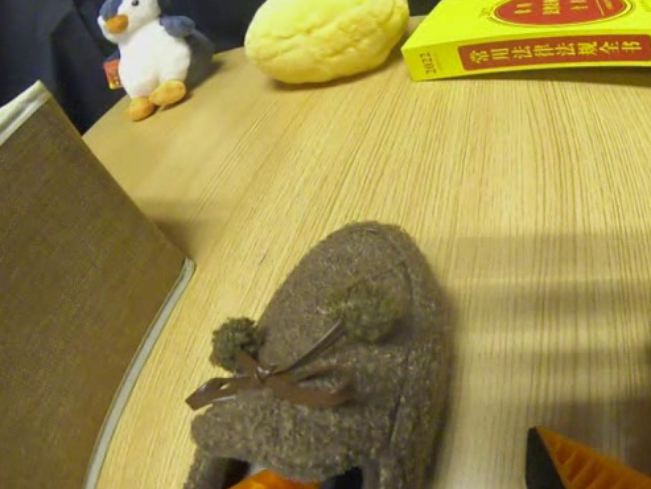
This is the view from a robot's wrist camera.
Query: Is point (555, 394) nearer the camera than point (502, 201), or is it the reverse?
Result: Point (555, 394).
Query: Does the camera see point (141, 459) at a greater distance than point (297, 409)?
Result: Yes.
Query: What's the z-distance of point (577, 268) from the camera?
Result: 19.7 cm.
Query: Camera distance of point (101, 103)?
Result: 92.3 cm.
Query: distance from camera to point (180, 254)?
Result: 29.3 cm.
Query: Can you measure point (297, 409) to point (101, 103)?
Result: 107.5 cm.
